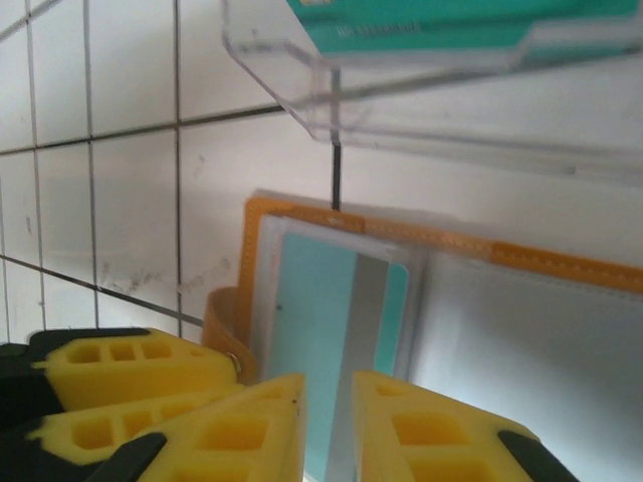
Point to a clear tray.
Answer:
[402, 90]

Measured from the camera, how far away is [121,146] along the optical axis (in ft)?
0.776

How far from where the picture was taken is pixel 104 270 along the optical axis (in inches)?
10.28

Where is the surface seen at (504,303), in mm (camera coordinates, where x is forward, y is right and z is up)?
(107, 50, -16)

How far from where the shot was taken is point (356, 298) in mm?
130

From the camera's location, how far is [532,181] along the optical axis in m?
0.106

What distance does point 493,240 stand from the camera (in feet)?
0.370

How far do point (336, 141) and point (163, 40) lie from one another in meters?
0.126

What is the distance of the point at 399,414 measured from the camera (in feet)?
0.228

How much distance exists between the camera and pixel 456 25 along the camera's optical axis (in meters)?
0.094

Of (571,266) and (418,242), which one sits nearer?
(571,266)

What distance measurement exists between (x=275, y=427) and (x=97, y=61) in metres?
0.268

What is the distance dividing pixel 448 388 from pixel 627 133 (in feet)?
0.263

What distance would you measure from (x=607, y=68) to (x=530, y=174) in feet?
0.094

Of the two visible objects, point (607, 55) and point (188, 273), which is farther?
point (188, 273)

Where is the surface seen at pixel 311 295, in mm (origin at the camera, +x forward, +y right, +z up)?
(141, -3, -18)

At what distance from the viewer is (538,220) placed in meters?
0.106

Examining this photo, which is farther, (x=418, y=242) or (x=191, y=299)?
(x=191, y=299)
